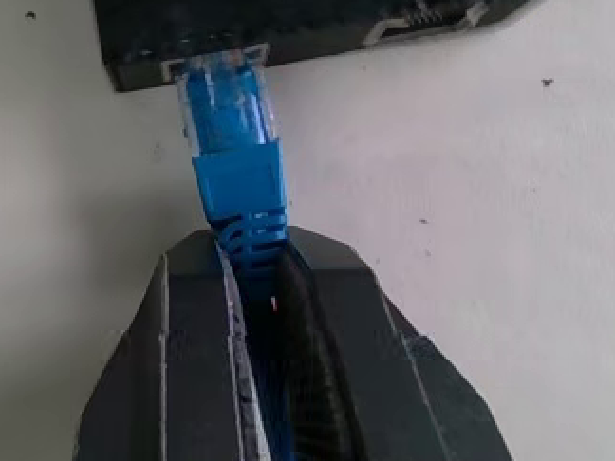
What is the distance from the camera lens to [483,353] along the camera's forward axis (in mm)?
108

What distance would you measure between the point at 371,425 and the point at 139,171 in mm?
51

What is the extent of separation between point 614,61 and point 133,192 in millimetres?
69

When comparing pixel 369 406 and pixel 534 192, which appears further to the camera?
pixel 534 192

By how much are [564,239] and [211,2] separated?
0.194 ft

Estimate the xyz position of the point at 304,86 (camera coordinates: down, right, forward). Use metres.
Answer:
(-0.020, -0.001, 0.105)

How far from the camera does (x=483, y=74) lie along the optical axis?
0.109 m

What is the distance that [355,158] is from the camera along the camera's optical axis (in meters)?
0.106

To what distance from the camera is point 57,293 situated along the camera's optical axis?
0.098m

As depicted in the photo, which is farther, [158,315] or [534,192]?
[534,192]

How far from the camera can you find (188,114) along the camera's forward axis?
0.287 ft

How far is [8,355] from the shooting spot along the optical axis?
0.096 m

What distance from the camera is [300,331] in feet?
0.263

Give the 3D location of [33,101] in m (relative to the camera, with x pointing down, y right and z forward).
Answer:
(-0.018, -0.037, 0.098)

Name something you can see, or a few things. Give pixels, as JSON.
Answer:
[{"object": "blue Ethernet cable", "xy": [240, 160]}]

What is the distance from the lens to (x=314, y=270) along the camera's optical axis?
8.5 centimetres
